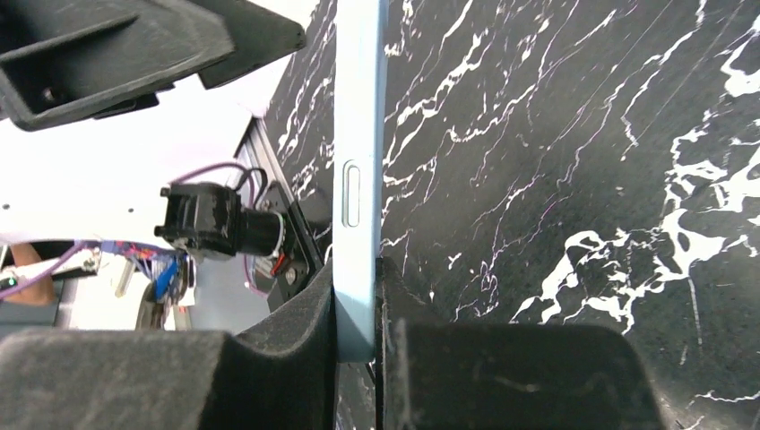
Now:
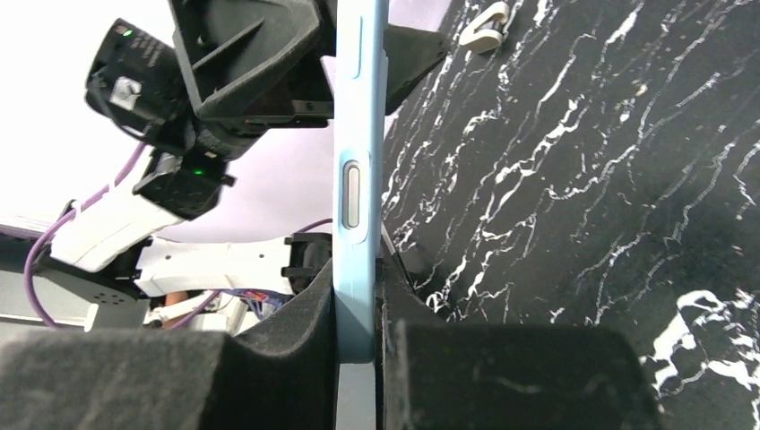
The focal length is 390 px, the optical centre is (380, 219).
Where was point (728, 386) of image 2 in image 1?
[602, 319]
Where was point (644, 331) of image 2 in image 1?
[534, 272]
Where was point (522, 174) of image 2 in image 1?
[424, 115]
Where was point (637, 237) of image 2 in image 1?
[532, 180]
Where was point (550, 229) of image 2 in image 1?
[450, 173]
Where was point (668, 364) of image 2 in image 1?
[553, 302]
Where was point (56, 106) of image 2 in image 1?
out of view
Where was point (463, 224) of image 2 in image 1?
hidden
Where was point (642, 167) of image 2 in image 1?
[540, 107]
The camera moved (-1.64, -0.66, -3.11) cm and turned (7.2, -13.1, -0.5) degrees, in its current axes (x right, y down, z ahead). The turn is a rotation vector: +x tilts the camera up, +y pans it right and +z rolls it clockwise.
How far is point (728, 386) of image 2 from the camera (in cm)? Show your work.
Match in image 1: (602, 319)
Lens distortion: small
Without the rotation = (602, 319) rotated by (-7.2, 13.1, 0.5) degrees = (755, 401)
Parallax in x = 755 − 728 = 27 px
Pixels from centre = 755 − 380 = 375 px
Depth = (focal length × move right − pixels from centre × move ahead) ÷ parallax = (390 × (-1.64) − 375 × (-3.11)) ÷ 27 = (-639.6 − (-1166.25)) ÷ 27 = 526.65 ÷ 27 = 19.5 cm
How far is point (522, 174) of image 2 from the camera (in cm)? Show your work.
Match in image 1: (424, 115)
Lens distortion: small
Without the rotation = (424, 115) rotated by (-7.2, 13.1, 0.5) degrees = (517, 163)
Parallax in y = 163 − 174 = -11 px
Pixels from centre = 163 − 219 = -56 px
Depth = (focal length × move down − pixels from centre × move ahead) ÷ parallax = (390 × (-0.66) − (-56) × (-3.11)) ÷ (-11) = (-257.4 − 174.16) ÷ (-11) = -431.56 ÷ (-11) = 39.2 cm
